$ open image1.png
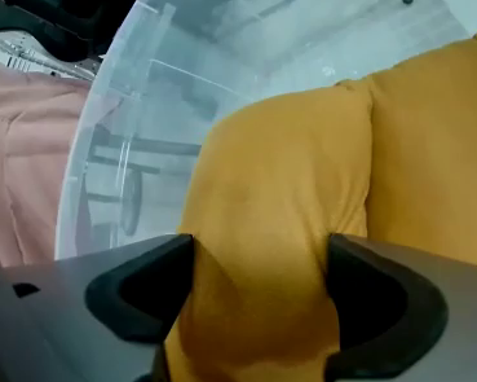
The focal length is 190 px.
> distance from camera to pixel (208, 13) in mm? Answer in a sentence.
Pixel (208, 13) appears at a camera distance of 230mm.
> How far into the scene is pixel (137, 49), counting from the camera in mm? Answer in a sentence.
From the viewpoint of this photo, pixel (137, 49) is 210mm away.
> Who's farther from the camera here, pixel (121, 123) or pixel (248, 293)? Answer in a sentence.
Of pixel (121, 123) and pixel (248, 293), the more remote from the camera is pixel (121, 123).
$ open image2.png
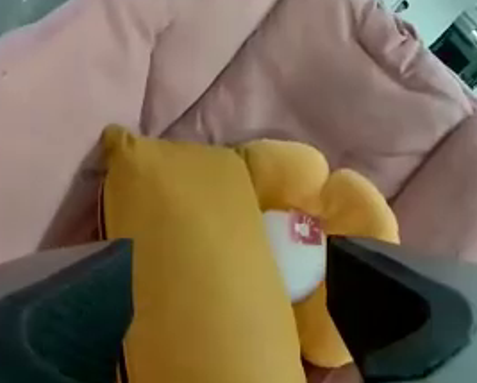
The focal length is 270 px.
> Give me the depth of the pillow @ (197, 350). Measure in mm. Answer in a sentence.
The distance between the lens and the pillow @ (197, 350) is 206mm.
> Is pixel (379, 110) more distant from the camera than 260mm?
Yes.
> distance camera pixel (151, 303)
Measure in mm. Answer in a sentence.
The distance from the camera to pixel (151, 303) is 205mm.
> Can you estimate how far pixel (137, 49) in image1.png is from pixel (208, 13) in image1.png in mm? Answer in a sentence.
The Euclidean distance from pixel (208, 13) in image1.png to pixel (137, 49) in image1.png measures 131mm.
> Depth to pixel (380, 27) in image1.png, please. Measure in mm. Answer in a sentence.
From the lens, pixel (380, 27) in image1.png is about 180mm away.
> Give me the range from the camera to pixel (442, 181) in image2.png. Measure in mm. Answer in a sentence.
Looking through the camera, pixel (442, 181) in image2.png is about 371mm away.
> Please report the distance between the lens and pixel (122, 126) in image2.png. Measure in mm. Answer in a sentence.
Pixel (122, 126) in image2.png appears at a camera distance of 266mm.
